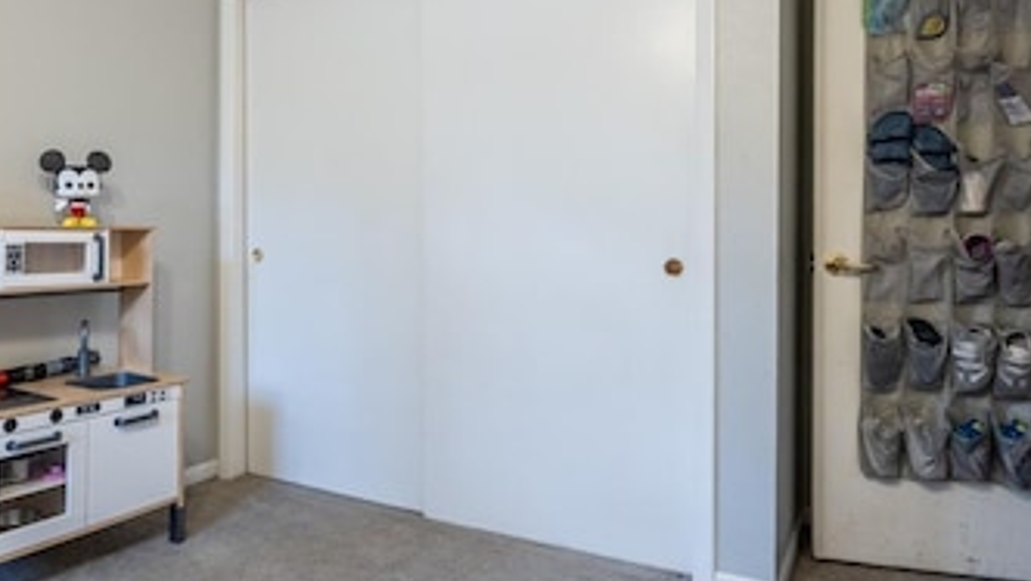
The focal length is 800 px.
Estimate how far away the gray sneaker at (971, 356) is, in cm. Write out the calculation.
Edge pixels: (974, 326), (974, 395)
True size across the view ≈ 20.8 cm
Size in pixels = 395 − 326 = 69 px
Distance from the camera = focal length × true size / size in pixels = 800 × 20.8 / 69 = 241.2 cm
